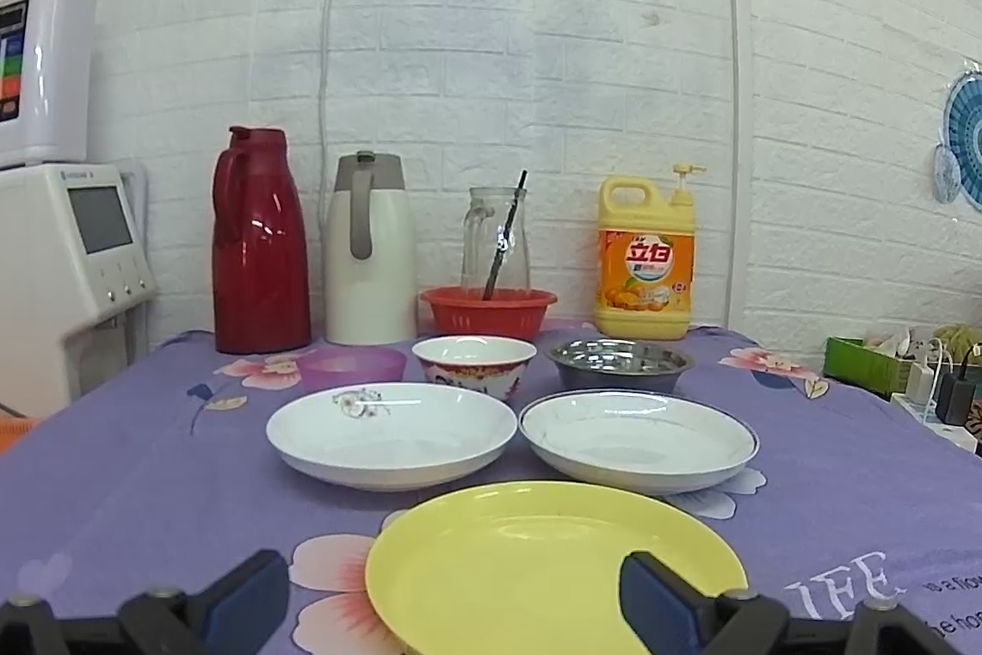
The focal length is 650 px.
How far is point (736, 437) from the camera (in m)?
0.45
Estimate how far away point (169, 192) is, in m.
0.88
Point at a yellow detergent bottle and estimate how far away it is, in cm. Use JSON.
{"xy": [646, 260], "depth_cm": 87.3}
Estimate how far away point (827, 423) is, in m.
0.55
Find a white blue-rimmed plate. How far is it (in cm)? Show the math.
Location: (638, 441)
Edge pixels: (519, 417), (747, 463)
Size in pixels = √((747 - 519)² + (463 - 417)²) = 233 px
True size ≈ 16.7 cm
Distance = focal length · true size / size in pixels = 650 · 16.7 / 233 = 46.6 cm
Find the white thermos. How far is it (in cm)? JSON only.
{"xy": [371, 251], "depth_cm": 77.0}
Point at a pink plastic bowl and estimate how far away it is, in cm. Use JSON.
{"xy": [354, 367], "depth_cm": 57.2}
